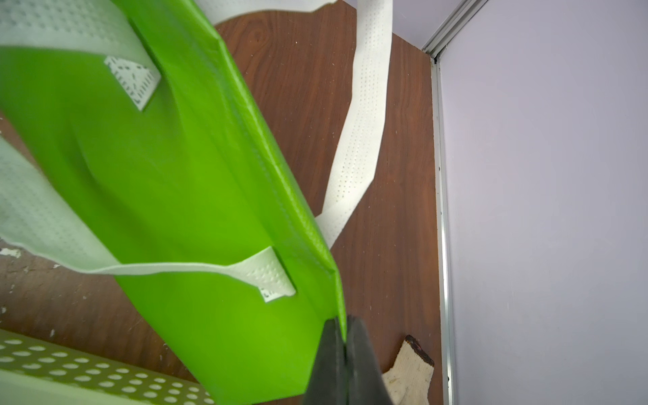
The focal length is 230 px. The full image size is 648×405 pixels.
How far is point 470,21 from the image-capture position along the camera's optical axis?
0.513m

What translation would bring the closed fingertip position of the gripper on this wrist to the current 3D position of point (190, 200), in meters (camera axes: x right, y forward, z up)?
(-0.072, 0.019, 0.052)

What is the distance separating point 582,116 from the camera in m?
0.291

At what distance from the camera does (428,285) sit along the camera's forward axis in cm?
40.1

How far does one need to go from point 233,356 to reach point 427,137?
51.0 cm

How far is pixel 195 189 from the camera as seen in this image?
11.1 cm

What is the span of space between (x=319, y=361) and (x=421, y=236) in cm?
39.3

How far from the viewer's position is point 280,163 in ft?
0.253

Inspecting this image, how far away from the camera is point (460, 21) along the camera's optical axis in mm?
512

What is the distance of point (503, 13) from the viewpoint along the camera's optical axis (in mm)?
432

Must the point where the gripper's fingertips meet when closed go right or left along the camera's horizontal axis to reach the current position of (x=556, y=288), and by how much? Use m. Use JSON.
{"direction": "right", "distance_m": 0.276}

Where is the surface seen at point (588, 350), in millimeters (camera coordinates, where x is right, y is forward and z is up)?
(278, 244, -148)

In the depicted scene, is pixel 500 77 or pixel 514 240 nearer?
pixel 514 240

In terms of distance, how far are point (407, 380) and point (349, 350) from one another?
0.331 metres

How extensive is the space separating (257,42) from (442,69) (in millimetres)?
444

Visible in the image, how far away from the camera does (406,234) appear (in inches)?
16.12

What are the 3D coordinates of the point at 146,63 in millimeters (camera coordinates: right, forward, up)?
(-76, 92, 53)

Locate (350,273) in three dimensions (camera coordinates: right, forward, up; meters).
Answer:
(0.028, 0.340, -0.098)

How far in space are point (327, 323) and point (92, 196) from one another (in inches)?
5.50

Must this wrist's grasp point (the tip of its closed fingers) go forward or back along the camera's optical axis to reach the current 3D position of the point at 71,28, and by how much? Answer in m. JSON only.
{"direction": "back", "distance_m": 0.022}

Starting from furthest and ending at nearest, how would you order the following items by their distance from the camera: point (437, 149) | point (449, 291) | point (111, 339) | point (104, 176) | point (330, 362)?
point (437, 149), point (449, 291), point (111, 339), point (104, 176), point (330, 362)

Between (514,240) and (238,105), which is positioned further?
(514,240)

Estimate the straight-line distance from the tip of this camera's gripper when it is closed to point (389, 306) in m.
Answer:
0.293

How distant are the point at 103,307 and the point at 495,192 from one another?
1.722ft

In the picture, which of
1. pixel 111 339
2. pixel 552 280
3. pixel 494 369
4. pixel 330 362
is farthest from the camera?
pixel 494 369

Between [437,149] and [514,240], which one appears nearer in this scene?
[514,240]

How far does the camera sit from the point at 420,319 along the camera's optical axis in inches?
14.77
